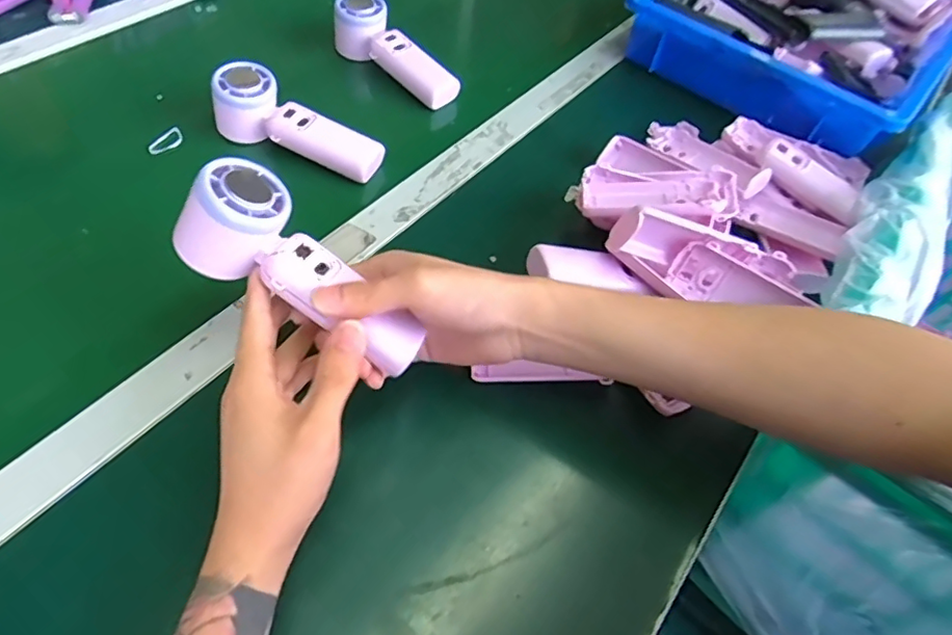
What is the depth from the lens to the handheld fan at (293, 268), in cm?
36.8
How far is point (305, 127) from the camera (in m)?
0.520
